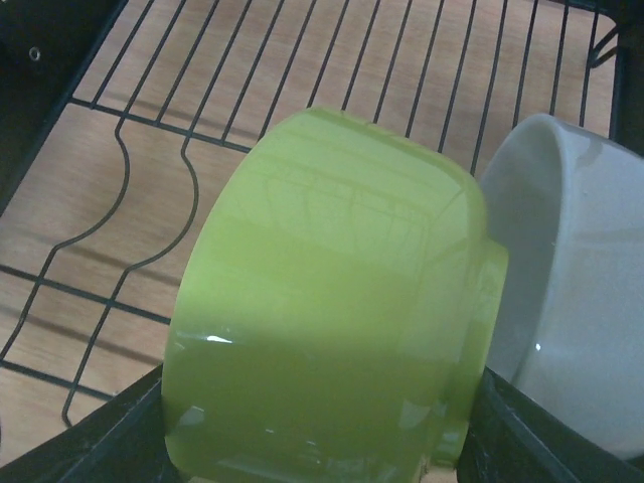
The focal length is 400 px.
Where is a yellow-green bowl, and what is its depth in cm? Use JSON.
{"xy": [332, 327], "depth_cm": 6.9}
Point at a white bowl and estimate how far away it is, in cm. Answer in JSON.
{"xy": [565, 190], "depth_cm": 9.1}
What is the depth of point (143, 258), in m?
0.205
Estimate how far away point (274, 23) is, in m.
0.243
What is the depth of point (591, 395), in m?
0.087
